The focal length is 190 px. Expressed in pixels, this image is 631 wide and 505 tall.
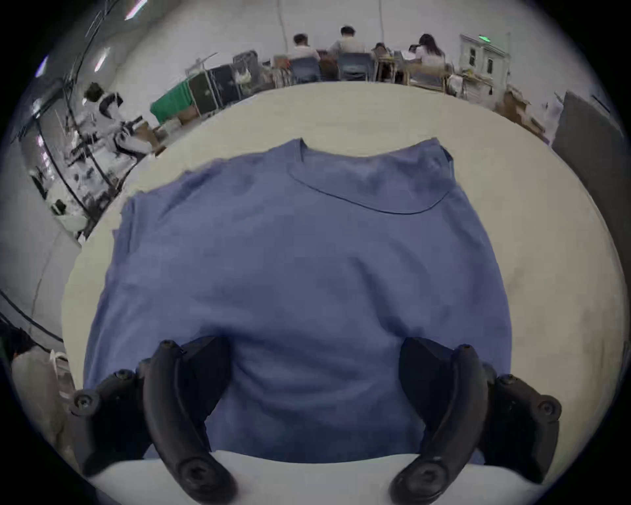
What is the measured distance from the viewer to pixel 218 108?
325.9 centimetres

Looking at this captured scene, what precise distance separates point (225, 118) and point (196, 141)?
200mm

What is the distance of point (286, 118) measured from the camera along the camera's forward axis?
32.2 cm

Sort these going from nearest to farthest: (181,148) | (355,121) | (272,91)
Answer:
(355,121) < (181,148) < (272,91)

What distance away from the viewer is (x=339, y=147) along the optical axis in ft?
0.671

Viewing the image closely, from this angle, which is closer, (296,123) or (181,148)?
(296,123)

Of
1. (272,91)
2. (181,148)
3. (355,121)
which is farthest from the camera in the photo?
(272,91)

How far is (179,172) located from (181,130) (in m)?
6.464

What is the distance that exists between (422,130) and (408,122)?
0.133ft

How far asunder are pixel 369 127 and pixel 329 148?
0.101 meters

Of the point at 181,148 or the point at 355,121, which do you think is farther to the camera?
the point at 181,148

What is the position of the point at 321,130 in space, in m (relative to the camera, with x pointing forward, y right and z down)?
(0.248, 0.009, -0.189)

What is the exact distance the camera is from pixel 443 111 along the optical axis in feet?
1.068

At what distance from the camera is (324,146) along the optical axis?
0.210 meters

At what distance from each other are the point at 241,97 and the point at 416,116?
5549 mm

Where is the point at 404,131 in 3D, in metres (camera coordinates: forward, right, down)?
(0.228, 0.137, -0.188)

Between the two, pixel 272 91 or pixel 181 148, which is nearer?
pixel 181 148

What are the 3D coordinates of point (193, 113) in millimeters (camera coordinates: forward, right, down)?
(4559, -4428, -5066)

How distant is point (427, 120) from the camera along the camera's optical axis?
26.8cm

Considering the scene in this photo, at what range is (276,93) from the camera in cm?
66.1

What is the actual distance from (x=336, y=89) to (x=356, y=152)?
62.0 cm

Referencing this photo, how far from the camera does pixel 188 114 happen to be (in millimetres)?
4421

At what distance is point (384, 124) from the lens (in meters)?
0.247
